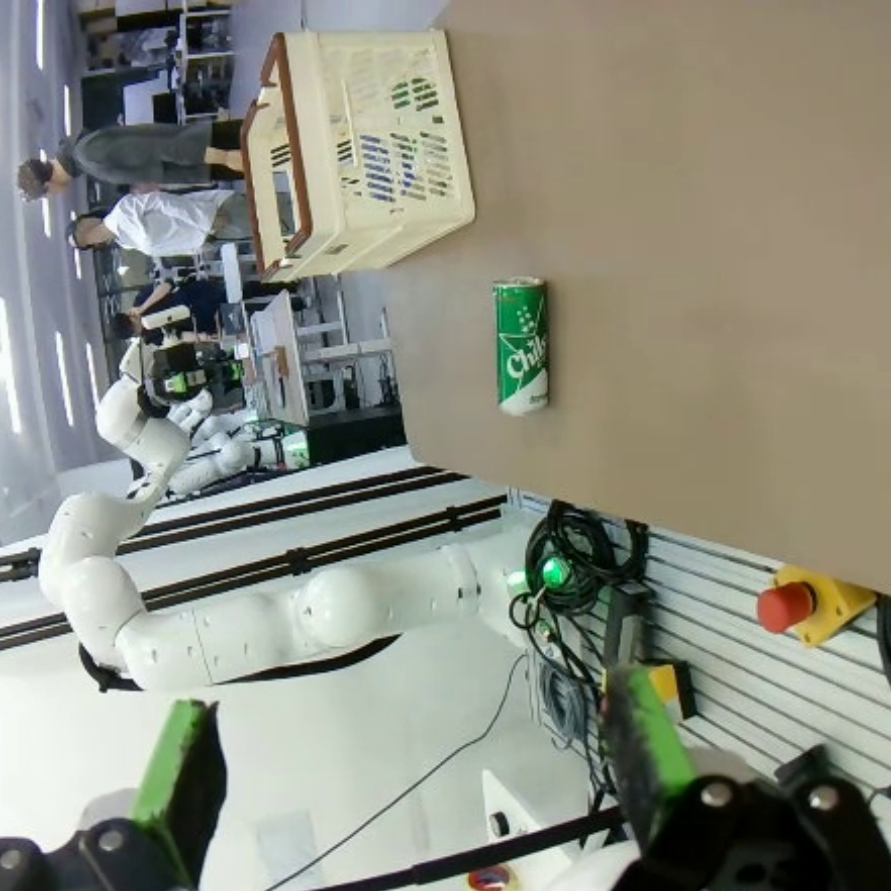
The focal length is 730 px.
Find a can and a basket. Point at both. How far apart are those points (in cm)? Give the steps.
Can: pixel (518, 298), depth ≈ 69.5 cm
Basket: pixel (352, 136), depth ≈ 73.4 cm
Difference in the image plane ≈ 26.6 cm
Depth difference = 73.4 - 69.5 = 3.9 cm
Straight-line distance = √(difference in the image plane² + depth difference²) = √(26.6² + 3.9²) = 26.9 cm
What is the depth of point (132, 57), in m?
5.778
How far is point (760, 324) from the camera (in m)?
0.448
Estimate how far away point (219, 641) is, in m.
0.907
